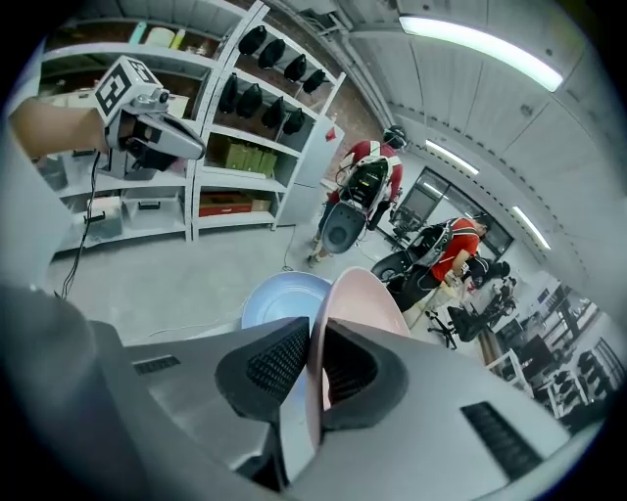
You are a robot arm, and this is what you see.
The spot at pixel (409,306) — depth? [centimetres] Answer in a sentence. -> Its depth is about 132 cm.
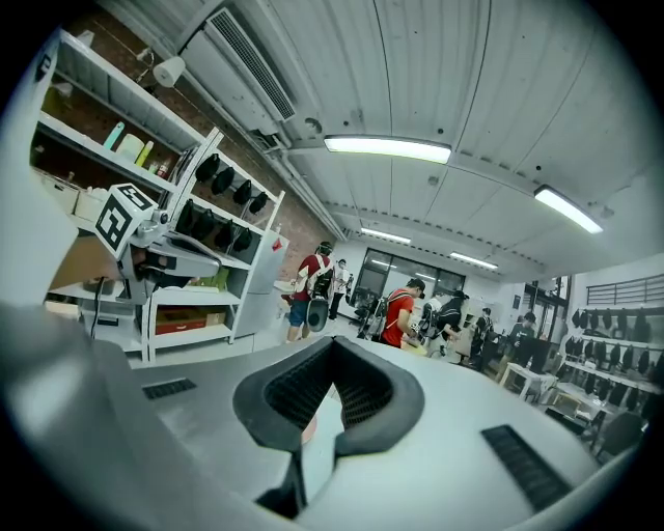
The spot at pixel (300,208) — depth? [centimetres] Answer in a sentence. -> Its depth is about 333 cm.
